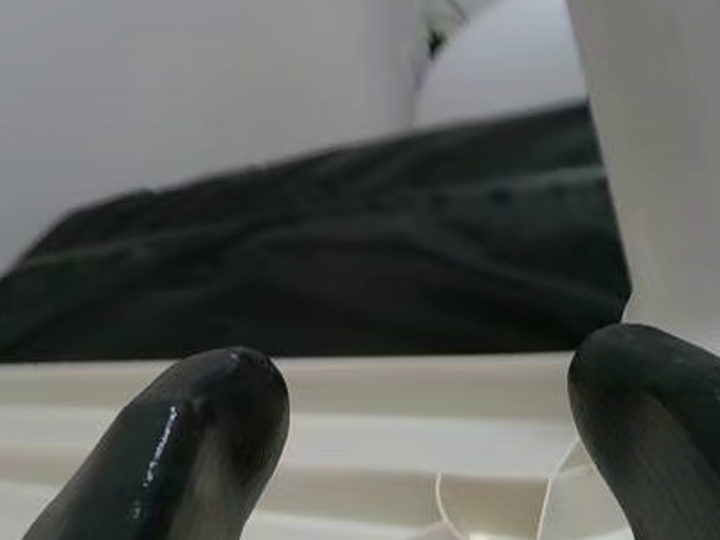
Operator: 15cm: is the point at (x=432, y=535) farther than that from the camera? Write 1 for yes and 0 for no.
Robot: 1
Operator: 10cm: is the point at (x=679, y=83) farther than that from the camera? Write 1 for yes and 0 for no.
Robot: 1
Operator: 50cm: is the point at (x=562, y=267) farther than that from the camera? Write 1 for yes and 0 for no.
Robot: 0
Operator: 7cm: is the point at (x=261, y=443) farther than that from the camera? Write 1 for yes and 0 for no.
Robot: 1
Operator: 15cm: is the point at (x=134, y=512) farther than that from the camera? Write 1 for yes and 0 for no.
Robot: 0
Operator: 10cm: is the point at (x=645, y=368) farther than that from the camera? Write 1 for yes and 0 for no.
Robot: 0
